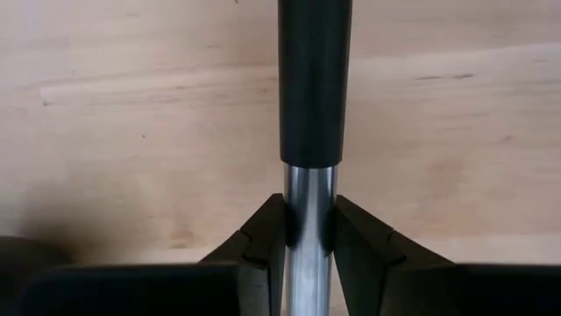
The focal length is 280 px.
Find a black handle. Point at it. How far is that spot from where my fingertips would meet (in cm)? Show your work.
Where the fingertips would meet: at (309, 210), depth: about 11.0 cm
Black handle: at (314, 20), depth: about 7.6 cm
Forward = object depth - fingertip depth = 7.6 - 11.0 = -3.4 cm
Right of the fingertips: about -0.2 cm
Down from the fingertips: about -5.7 cm
Total distance = sqrt(forward^2 + right^2 + down^2) = sqrt((-3.4)^2 + (-0.2)^2 + (-5.7)^2) = 6.6 cm
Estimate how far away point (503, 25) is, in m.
0.116
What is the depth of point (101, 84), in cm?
13.2
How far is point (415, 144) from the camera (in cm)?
13.4
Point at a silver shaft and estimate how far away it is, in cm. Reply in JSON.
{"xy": [310, 183], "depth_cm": 9.1}
